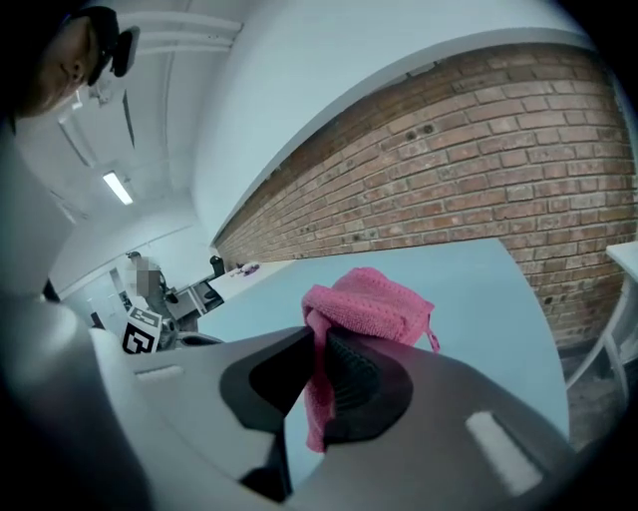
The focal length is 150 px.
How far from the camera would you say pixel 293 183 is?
88.9 centimetres

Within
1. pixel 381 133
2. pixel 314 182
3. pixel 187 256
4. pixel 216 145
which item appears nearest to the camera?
pixel 381 133

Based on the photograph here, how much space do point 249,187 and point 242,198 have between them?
222 mm

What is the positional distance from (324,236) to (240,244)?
5.227 ft

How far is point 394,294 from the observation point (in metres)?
0.102

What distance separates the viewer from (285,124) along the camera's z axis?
58.8 cm

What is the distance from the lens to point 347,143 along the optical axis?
0.584 m

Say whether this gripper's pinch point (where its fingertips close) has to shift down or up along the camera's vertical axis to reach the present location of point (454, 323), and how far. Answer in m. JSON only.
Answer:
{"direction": "down", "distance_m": 0.071}

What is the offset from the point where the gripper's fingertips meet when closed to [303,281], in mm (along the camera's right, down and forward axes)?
(-80, 74, 581)

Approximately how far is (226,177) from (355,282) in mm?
1621

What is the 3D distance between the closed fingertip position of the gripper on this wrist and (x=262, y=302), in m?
0.591

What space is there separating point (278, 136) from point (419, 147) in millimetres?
659

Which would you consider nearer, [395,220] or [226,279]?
[395,220]

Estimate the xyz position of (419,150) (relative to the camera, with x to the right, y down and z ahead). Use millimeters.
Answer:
(355, -382, 429)

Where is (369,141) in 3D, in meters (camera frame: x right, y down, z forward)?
(0.196, -0.472, 0.525)

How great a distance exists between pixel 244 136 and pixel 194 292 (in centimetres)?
350.0

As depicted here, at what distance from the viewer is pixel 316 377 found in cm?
9.8

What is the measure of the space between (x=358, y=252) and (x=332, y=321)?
2.376 feet

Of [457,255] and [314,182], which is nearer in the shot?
[457,255]

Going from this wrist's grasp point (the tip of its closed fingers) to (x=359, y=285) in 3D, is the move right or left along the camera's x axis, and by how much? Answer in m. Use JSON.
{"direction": "right", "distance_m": 0.035}

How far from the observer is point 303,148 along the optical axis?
734mm

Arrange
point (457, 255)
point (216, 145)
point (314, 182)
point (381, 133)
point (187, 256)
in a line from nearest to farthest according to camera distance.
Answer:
point (457, 255)
point (381, 133)
point (314, 182)
point (216, 145)
point (187, 256)

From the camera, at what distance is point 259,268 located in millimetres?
1381

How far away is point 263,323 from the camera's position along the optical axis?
45.0 cm

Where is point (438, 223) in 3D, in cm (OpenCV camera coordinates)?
(44.9, -12.3, 49.4)

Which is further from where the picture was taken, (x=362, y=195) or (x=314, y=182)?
(x=314, y=182)

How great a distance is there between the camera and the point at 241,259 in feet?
7.373
